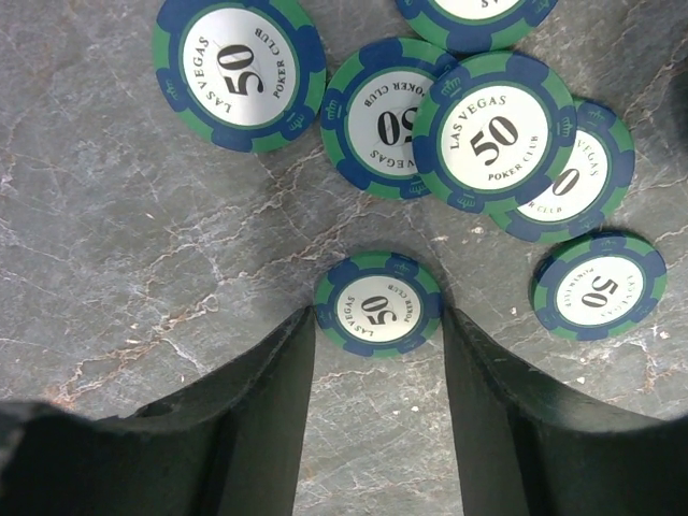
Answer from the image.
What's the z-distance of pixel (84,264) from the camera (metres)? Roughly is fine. 0.15 m
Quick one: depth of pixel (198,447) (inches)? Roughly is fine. 2 in
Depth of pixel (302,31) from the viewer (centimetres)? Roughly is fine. 11 cm
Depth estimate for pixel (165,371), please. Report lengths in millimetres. 170 mm
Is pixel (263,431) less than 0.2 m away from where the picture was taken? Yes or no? yes
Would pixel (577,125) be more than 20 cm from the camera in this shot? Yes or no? no
